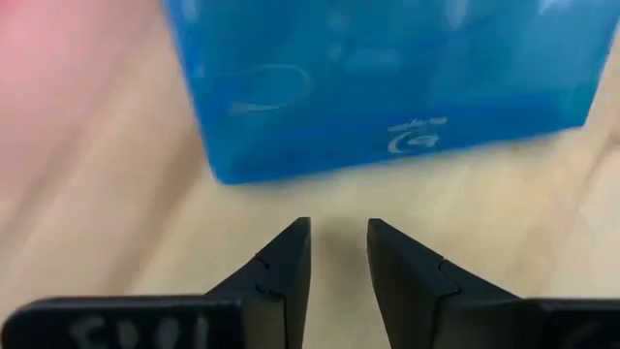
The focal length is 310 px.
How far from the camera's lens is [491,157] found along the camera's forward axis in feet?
0.453

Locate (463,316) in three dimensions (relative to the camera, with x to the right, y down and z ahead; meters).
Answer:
(0.025, 0.023, 0.052)

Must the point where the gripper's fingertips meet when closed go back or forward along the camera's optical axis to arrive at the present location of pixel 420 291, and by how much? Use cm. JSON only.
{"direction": "back", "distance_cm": 4.3}

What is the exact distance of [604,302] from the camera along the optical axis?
3.6 cm

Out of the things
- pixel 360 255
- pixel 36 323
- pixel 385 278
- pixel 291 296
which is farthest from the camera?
pixel 360 255

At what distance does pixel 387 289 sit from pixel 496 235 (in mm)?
77

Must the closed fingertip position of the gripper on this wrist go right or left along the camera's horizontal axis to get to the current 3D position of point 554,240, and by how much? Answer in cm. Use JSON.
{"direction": "right", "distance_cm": 9.5}

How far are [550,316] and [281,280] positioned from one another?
4.4 centimetres

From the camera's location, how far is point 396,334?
0.080 metres

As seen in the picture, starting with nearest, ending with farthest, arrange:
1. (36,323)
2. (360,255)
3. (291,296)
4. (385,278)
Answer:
(36,323)
(291,296)
(385,278)
(360,255)

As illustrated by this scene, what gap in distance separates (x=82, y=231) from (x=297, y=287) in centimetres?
10.7

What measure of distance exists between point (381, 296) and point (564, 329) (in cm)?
5.8

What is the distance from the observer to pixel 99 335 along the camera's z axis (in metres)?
0.036

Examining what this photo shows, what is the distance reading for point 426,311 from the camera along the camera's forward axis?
0.211ft

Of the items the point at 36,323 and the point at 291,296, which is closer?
the point at 36,323

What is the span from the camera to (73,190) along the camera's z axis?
0.420 ft

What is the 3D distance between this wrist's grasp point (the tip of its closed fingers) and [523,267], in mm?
86

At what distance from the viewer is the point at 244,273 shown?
0.217ft

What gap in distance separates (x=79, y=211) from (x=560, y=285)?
8.03 inches

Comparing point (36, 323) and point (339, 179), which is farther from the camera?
point (339, 179)

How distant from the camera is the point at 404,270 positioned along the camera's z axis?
2.93 inches

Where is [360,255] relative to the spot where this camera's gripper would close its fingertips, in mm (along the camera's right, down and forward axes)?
(10, 14, 22)

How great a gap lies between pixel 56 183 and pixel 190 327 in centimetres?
13.1

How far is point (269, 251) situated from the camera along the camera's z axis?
0.078m

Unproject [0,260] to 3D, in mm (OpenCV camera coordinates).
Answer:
(-124, 33, 123)

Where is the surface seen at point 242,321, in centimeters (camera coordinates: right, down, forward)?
(-0.8, 1.6, 3.5)
